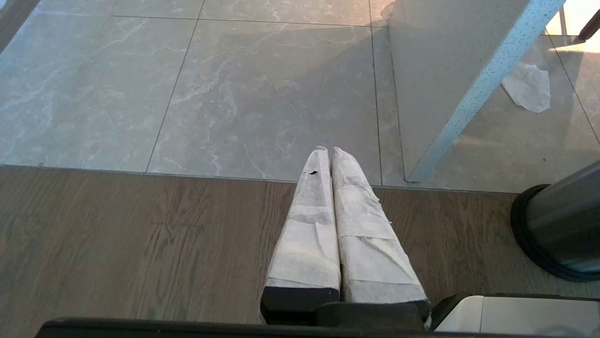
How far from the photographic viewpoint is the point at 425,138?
2.201 ft

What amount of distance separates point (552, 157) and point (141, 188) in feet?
3.67

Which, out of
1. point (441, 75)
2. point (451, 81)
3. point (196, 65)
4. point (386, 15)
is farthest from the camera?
point (386, 15)

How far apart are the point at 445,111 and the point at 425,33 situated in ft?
0.83

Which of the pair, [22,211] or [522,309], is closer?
[522,309]

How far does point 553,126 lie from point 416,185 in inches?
18.92

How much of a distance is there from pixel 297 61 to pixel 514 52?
713 mm

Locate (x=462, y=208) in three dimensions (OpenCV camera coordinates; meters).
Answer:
(0.414, 0.085, 0.764)

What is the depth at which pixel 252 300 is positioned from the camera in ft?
2.16

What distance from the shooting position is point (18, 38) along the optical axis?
3.507 ft

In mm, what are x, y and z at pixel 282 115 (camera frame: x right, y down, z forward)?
(-51, -178, 910)

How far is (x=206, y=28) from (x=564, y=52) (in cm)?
125.5

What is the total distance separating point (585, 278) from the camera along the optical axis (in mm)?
663

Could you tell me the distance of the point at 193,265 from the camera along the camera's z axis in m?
0.69

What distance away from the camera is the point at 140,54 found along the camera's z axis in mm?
1034

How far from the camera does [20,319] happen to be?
25.42 inches

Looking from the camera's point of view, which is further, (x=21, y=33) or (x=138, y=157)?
(x=21, y=33)

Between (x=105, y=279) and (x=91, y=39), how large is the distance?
0.87 m

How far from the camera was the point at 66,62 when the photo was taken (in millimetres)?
1012

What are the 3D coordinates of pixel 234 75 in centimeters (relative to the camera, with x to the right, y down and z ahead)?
(-21.2, -32.5, 99.0)

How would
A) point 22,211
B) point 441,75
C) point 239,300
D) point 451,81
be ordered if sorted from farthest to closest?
point 22,211 → point 239,300 → point 441,75 → point 451,81

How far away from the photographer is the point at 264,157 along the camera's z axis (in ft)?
2.75

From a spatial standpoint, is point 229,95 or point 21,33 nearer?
point 229,95
